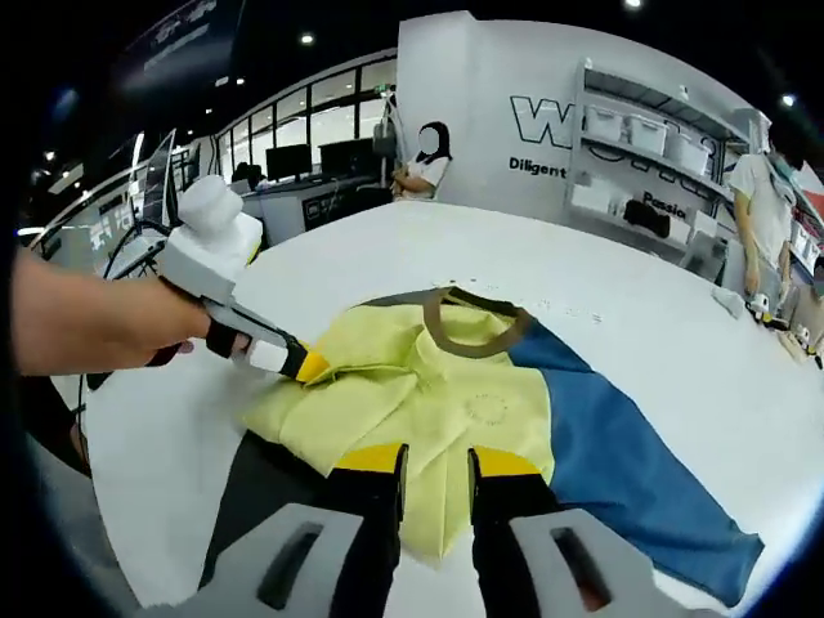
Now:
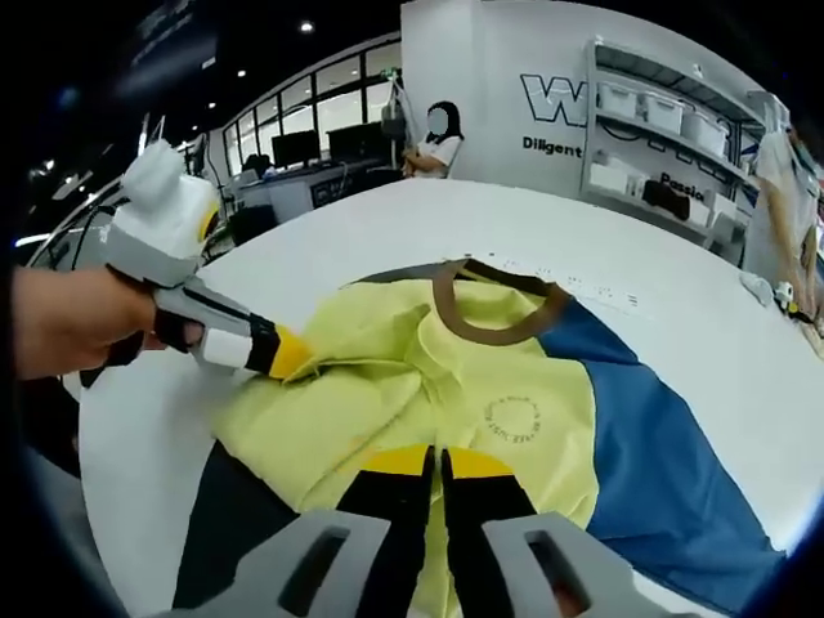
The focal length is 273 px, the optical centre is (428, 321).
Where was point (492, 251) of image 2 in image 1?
[474, 277]
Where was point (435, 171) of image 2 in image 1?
[423, 192]
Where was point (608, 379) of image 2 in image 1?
[562, 383]
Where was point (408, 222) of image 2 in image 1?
[400, 247]
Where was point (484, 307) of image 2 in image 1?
[465, 327]
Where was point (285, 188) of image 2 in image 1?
[277, 201]
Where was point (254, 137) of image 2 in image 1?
[247, 145]
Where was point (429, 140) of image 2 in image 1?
[419, 160]
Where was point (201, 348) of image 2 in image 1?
[247, 355]
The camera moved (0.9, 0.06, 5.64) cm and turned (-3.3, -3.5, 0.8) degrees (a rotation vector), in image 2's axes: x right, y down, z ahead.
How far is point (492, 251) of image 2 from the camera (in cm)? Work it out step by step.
Match in image 1: (474, 277)
Lens distortion: small
With the camera's turn undone = (474, 277) rotated by (3.3, 3.5, -0.8) degrees = (491, 259)
Disparity in y = 259 - 251 = 8 px, too small to triangulate
Depth by eye ~ 36.9 cm
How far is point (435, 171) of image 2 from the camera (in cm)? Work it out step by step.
Match in image 1: (423, 192)
Lens distortion: too large to triangulate
Depth by eye ~ 170.5 cm
